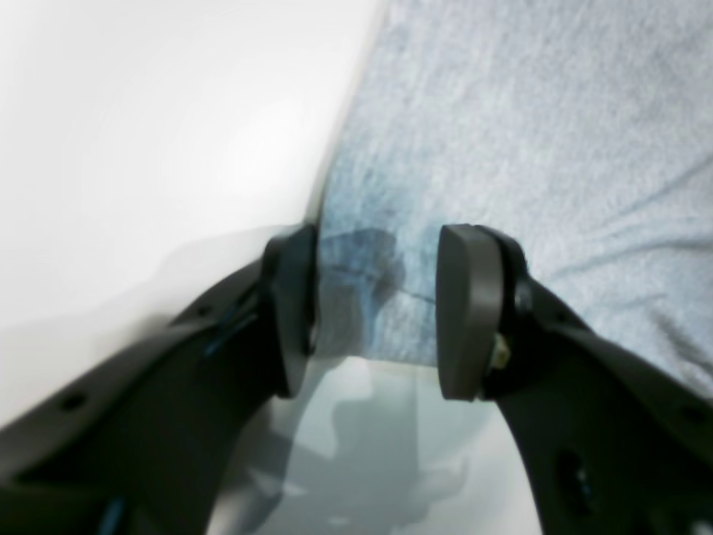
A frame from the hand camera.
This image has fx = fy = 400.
In camera coordinates, the spot at (287,378) has a depth of 3.7 in.
Between the spot at (215,397) and the spot at (662,96), the more distant from the lens is the spot at (662,96).
The photo places the spot at (201,477) at a depth of 3.0 in.
As far as I can tell, the spot at (463,496) is 6.4 in from the camera.
In this image, the depth of the spot at (535,410) is roughly 3.1 in.
